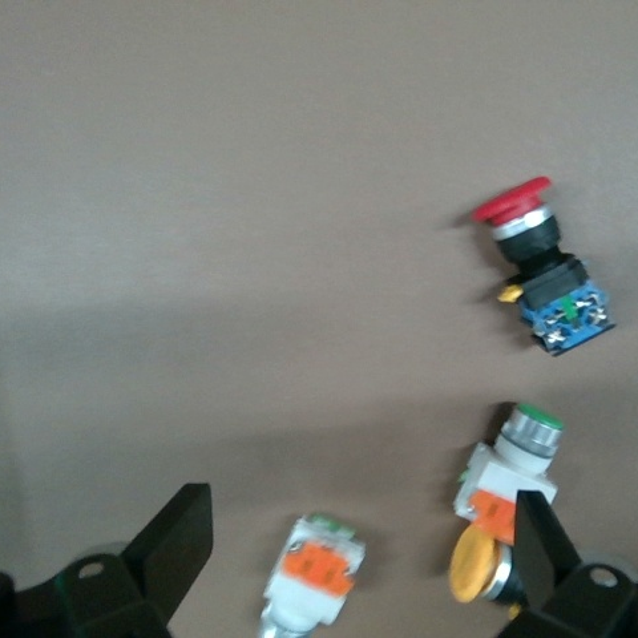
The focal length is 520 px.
where's the yellow-capped switch @ column 475, row 568 from the tool tip, lateral vertical and depth
Use cm. Answer in a sentence. Answer: The move that takes the tool tip to the yellow-capped switch @ column 475, row 568, in its own frame, is 4.8 cm right, 6.2 cm down and 7.8 cm forward.
where's the red-capped switch @ column 541, row 265 from the tool tip, lateral vertical and depth
Use cm. Answer in a sentence. Answer: The move that takes the tool tip to the red-capped switch @ column 541, row 265, in its own frame, is 7.6 cm right, 8.3 cm up and 7.8 cm forward.
What's the approach distance from the fingertips to the green-capped white switch @ column 512, row 472 in cm? Answer in a sentence. Answer: Along the gripper's pointing direction, the green-capped white switch @ column 512, row 472 lies ahead of the fingertips by 8.0 cm.
Does the end effector need a leftward or rightward shift to align with the green-capped white switch @ column 512, row 472? Answer in a sentence. Answer: To grasp the green-capped white switch @ column 512, row 472, the jaws have to slide right.
